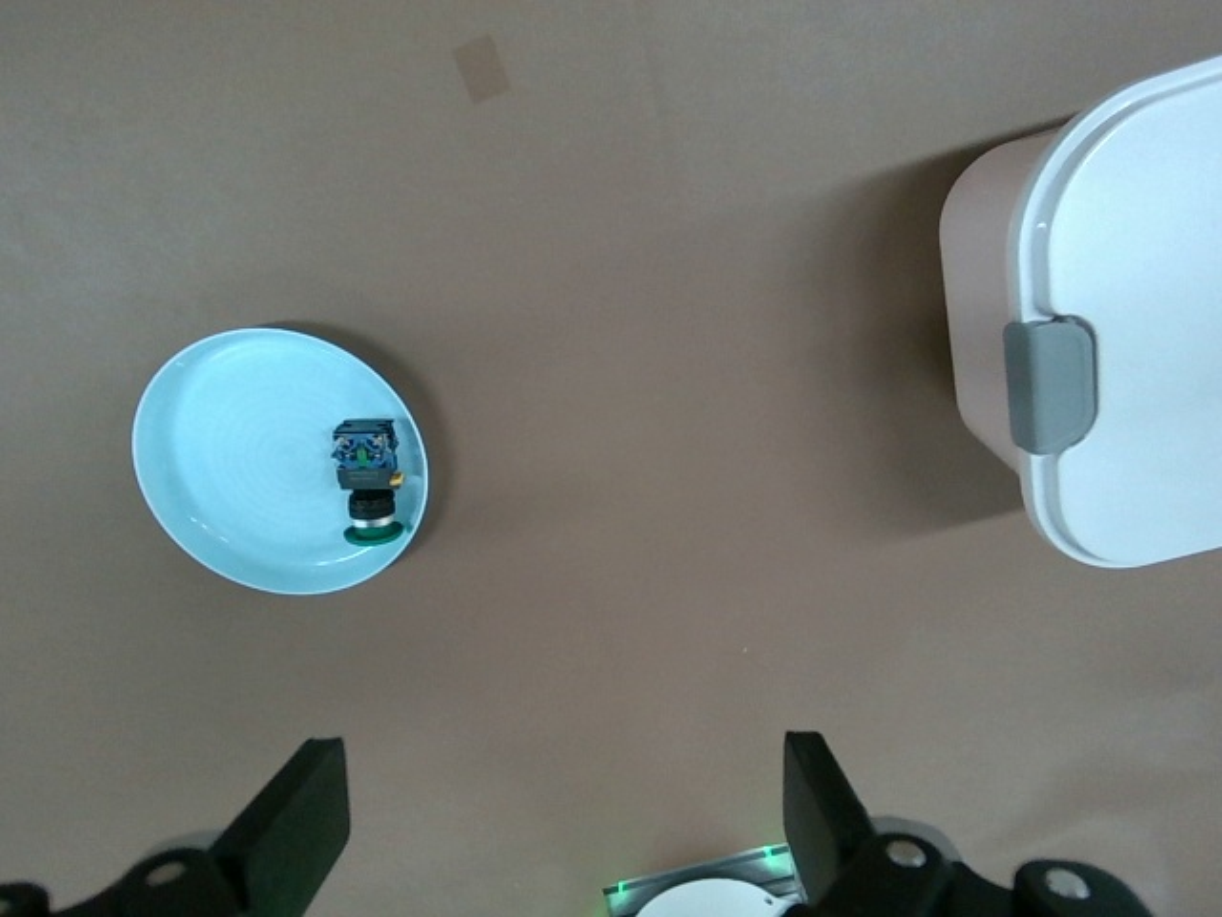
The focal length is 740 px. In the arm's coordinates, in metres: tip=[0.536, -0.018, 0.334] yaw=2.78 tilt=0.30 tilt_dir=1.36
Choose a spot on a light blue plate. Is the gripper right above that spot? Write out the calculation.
Light blue plate: pixel (239, 415)
Where the gripper would land: (574, 365)
Error right in the picture ≈ -0.218 m
Error up in the picture ≈ -0.026 m
Picture right, in the arm's axes = (cos(yaw), sin(yaw)) = (cos(2.78), sin(2.78)) = (-0.935, 0.354)
Picture up, in the arm's axes = (-sin(yaw), cos(yaw)) = (-0.354, -0.935)
Move = error right × picture right + error up × picture up = -0.218 × (-0.935, 0.354) + (-0.026) × (-0.354, -0.935) = (0.213, -0.053) m
Goal = tip + move = (0.536, -0.018) + (0.213, -0.053) = (0.749, -0.071) m
Distance to move = √(0.213² + (-0.053)²) = 0.219 m
Lined up (within 0.02 m)? 0.219 ≥ 0.02, so no
